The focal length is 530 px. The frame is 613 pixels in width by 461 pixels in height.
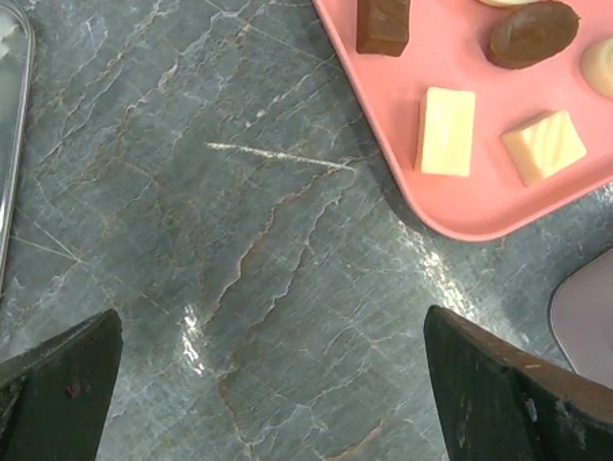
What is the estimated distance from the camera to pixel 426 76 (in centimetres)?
24.3

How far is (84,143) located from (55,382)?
0.15m

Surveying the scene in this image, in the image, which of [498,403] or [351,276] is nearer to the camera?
[498,403]

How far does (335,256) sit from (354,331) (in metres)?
0.04

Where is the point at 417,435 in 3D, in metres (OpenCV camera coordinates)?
(0.051, 0.095, 0.244)

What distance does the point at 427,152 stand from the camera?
0.23 meters

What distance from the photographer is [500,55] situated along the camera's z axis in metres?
0.23

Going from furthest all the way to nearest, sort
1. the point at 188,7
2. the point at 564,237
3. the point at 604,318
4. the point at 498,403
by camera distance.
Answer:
the point at 564,237
the point at 188,7
the point at 604,318
the point at 498,403

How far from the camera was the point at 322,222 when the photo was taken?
240 millimetres

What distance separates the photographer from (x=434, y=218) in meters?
0.24

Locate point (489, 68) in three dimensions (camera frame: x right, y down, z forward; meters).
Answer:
(0.082, -0.072, 0.247)

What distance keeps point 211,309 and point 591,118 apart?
194 mm

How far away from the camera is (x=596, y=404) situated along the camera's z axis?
0.08m

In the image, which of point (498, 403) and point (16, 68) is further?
point (16, 68)

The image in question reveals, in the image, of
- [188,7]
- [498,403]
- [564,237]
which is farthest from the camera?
[564,237]

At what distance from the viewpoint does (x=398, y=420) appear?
0.24m

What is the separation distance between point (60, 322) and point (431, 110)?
183mm

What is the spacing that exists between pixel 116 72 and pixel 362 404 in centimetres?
18.3

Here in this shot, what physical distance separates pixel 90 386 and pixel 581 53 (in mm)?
249

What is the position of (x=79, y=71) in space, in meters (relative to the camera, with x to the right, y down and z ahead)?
(-0.098, -0.069, 0.228)

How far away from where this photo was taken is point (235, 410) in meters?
0.23

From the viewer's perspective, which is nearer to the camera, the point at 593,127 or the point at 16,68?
the point at 16,68

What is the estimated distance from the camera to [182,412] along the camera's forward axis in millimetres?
231
